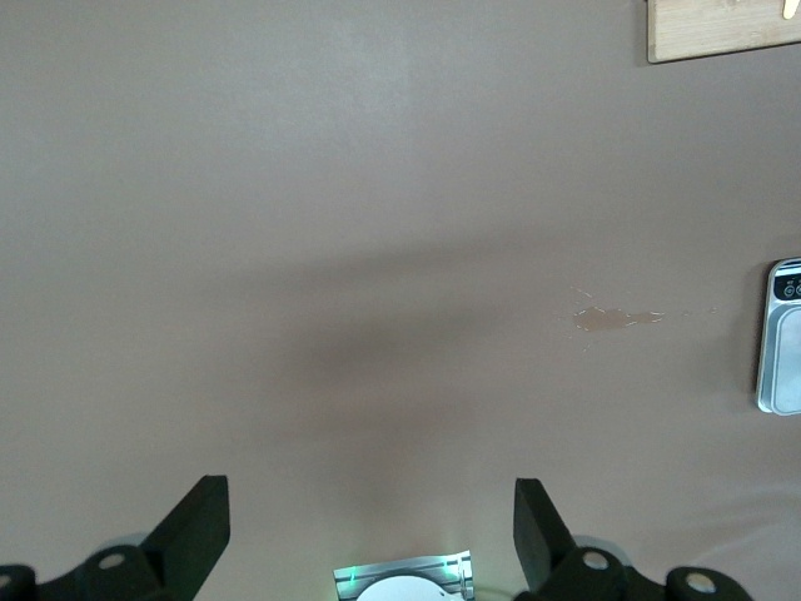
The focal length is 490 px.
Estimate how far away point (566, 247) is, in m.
0.560
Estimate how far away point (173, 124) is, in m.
0.495
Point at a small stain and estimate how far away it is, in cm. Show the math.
Location: (591, 319)
Edges: (573, 319), (662, 319)
Size in the image = 662 - 573 = 89 px
Actual size ≈ 11.3 cm
Depth = focal length × actual size / size in the image = 490 × 11.3 / 89 = 62.2 cm
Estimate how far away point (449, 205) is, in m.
0.538
